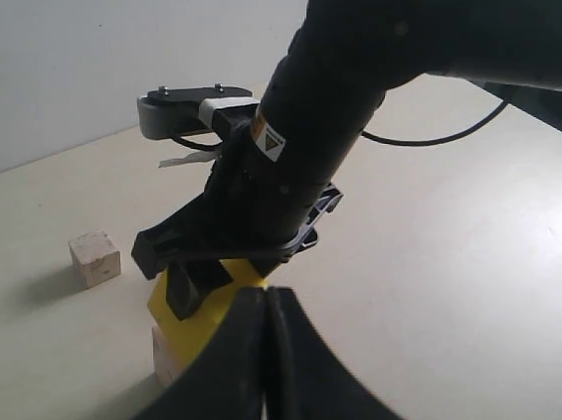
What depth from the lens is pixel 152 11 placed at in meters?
0.630

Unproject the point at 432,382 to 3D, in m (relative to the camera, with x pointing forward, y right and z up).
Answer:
(0.504, 0.150, -0.172)

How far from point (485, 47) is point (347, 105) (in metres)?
0.068

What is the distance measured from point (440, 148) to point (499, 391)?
15.84 inches

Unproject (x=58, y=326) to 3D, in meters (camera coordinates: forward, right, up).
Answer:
(0.488, -0.222, -0.115)

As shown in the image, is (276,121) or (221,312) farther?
(221,312)

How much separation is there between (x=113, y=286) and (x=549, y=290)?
511 millimetres

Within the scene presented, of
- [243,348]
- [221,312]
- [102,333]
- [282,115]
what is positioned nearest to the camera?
[243,348]

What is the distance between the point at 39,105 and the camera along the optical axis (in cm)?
60.3

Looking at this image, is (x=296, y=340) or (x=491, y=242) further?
(x=491, y=242)

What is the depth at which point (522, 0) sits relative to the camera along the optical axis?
211mm

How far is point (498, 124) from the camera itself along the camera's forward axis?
869 millimetres

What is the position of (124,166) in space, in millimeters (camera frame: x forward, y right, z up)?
(663, -214, 60)

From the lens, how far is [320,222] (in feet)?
2.096

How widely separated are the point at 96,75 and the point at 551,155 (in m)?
0.714

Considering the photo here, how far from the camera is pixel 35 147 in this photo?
0.634 meters

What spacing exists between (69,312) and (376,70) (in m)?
0.410

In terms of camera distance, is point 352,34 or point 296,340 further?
point 352,34

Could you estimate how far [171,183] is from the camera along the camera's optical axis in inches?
25.67

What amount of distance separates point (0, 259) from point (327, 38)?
46.4 centimetres

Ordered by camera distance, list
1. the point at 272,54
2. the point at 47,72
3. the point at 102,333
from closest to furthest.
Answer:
the point at 102,333
the point at 47,72
the point at 272,54

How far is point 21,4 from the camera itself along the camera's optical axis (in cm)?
51.8

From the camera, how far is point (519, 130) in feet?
2.836
